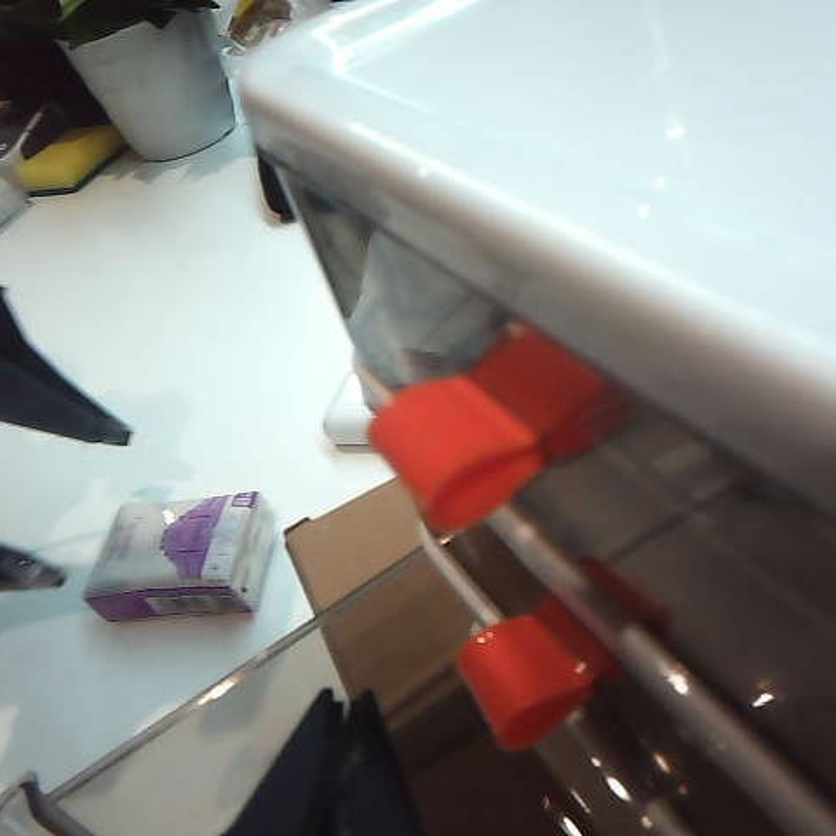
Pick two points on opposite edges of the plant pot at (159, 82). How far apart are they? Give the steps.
Physical span ≈ 12.7 cm
Edge pixels: (104, 108), (222, 70)
Span in the image = sqrt((222 - 104)^2 + (108 - 70)^2) = 124 px
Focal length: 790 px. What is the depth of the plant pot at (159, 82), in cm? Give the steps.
Distance = focal length * physical span / span in the image = 790 * 12.7 / 124 = 80.9 cm
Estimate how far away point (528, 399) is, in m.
0.085
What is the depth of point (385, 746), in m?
0.085
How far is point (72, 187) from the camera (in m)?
0.852
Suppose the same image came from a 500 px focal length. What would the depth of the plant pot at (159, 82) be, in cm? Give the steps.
Distance = focal length * physical span / span in the image = 500 * 12.7 / 124 = 51.2 cm
